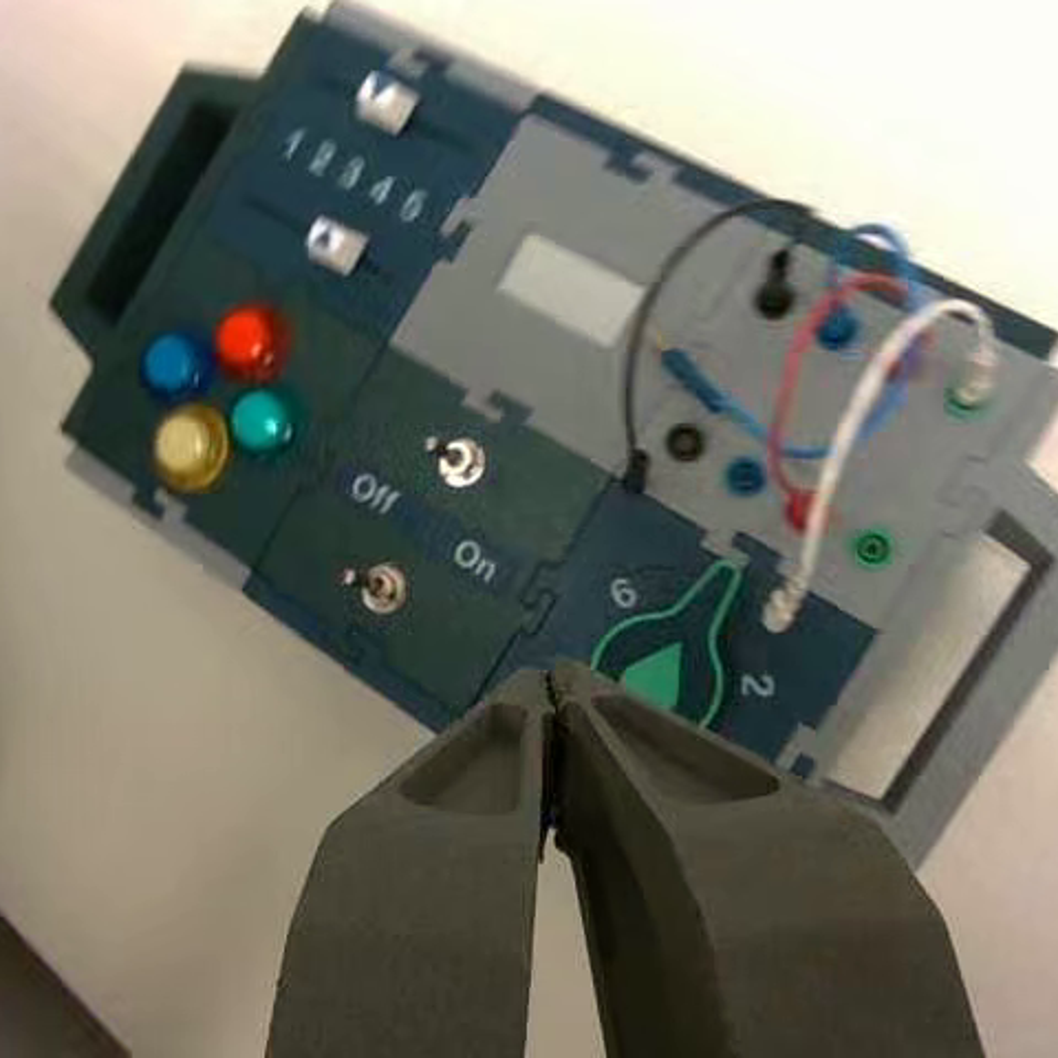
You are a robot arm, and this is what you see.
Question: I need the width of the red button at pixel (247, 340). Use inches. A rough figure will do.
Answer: 1 in

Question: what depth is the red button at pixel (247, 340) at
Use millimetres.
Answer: 356 mm

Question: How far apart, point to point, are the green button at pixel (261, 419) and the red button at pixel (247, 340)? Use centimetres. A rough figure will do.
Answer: 3 cm

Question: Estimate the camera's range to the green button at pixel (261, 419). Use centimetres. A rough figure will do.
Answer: 35 cm

